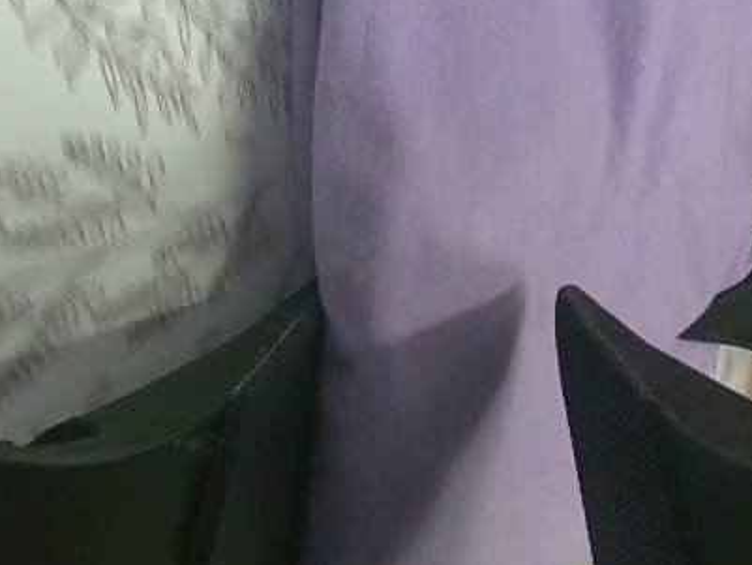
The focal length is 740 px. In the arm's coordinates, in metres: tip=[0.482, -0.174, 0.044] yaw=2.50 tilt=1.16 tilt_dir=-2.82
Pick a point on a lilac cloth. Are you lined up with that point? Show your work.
Lilac cloth: pixel (546, 49)
Where the gripper would land, going straight down: (443, 296)
Gap right in the image ≈ 0.034 m
Gap up in the image ≈ 0.054 m
Image right, in the arm's axes = (cos(yaw), sin(yaw)) = (cos(2.50), sin(2.50)) = (-0.801, 0.598)
Image up, in the arm's axes = (-sin(yaw), cos(yaw)) = (-0.598, -0.801)
Move = gap right × image right + gap up × image up = 0.034 × (-0.801, 0.598) + 0.054 × (-0.598, -0.801) = (-0.060, -0.023) m
Target = tip + move = (0.482, -0.174) + (-0.060, -0.023) = (0.422, -0.197) m
Distance to move = √((-0.060)² + (-0.023)²) = 0.064 m
Lined up (within 0.02 m)? 0.064 ≥ 0.02, so no
